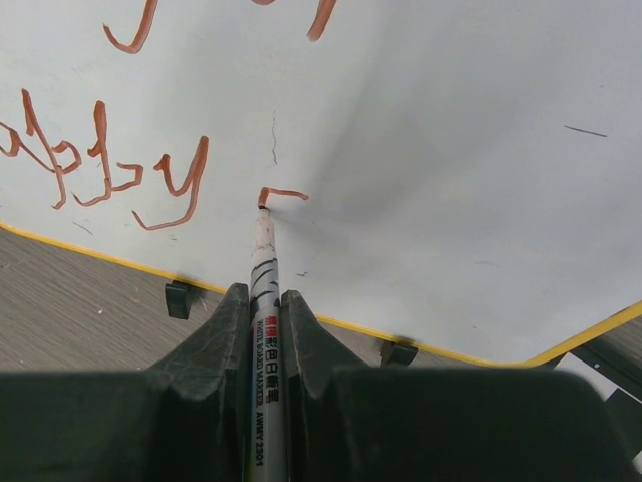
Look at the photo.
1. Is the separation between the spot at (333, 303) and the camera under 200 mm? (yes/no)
no
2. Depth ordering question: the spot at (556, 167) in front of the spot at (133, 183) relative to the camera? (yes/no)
yes
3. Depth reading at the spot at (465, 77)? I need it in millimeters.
117
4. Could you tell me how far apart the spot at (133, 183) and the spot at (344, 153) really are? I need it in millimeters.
102
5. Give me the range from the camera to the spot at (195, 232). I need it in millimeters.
214
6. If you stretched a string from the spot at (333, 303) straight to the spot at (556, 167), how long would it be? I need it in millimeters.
139
